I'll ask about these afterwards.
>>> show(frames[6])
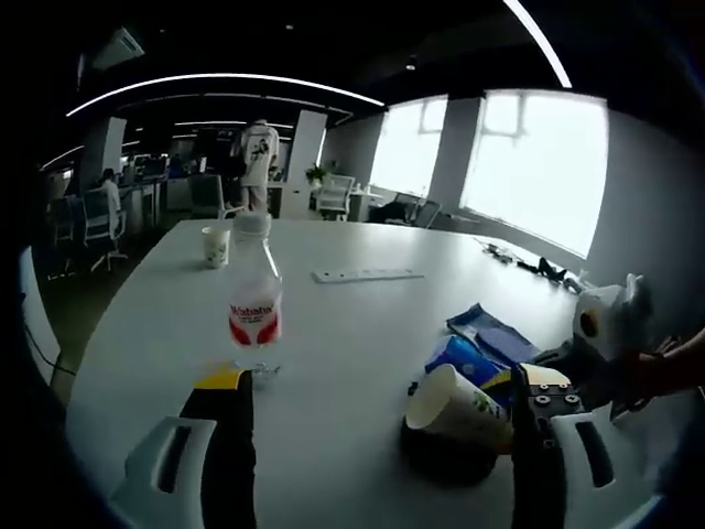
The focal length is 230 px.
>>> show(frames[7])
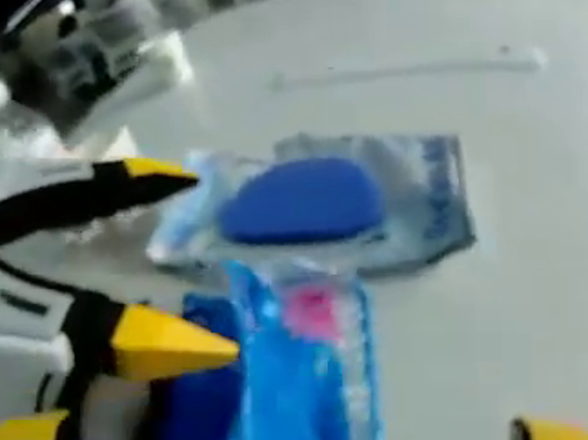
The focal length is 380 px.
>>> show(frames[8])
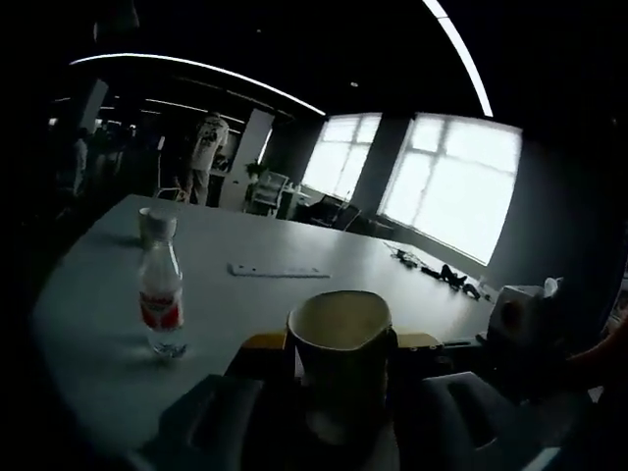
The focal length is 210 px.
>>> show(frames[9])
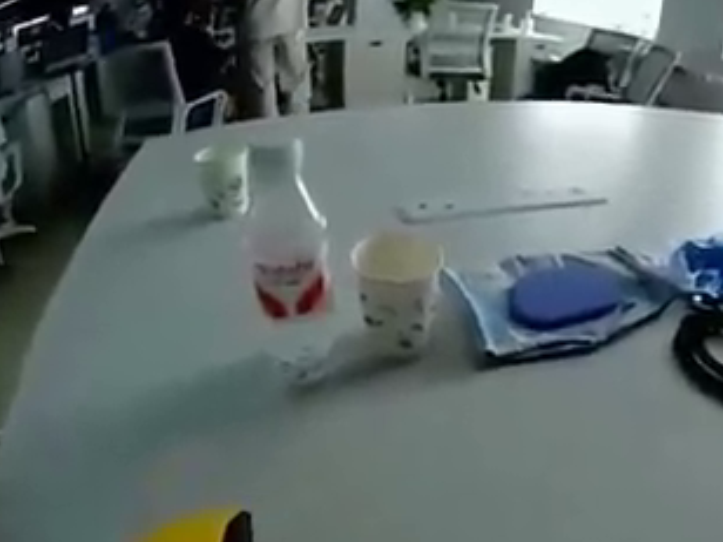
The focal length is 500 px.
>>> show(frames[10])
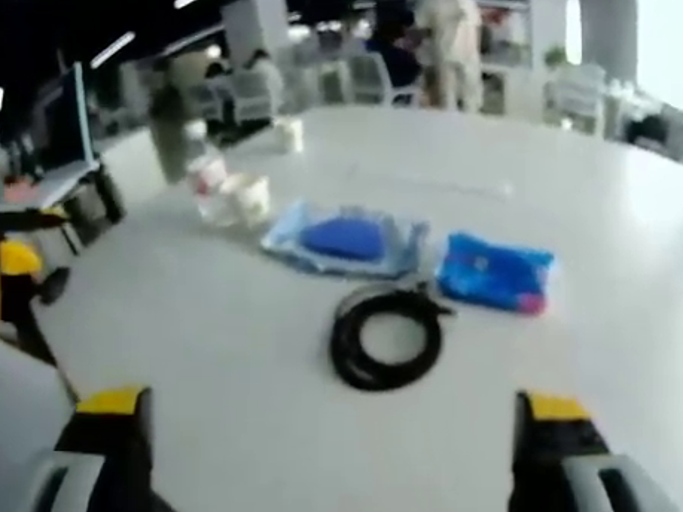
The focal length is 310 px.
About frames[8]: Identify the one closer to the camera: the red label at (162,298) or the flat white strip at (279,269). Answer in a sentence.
From the camera's viewpoint, the closer of the red label at (162,298) and the flat white strip at (279,269) is the red label.
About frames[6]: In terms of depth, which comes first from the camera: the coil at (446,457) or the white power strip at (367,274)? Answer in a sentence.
The coil at (446,457) and the white power strip at (367,274) differ in depth, and the closer of them is the coil.
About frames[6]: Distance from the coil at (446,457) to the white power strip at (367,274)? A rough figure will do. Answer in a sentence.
The actual distance between the white power strip at (367,274) and the coil at (446,457) is close to 0.4 m.
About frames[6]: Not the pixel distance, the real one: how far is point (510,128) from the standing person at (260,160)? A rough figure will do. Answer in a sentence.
Point (510,128) and the standing person at (260,160) sit about 2.9 m from each other.
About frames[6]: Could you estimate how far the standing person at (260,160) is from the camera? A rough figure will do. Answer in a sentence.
The range from the camera to the standing person at (260,160) is 2.0 m.
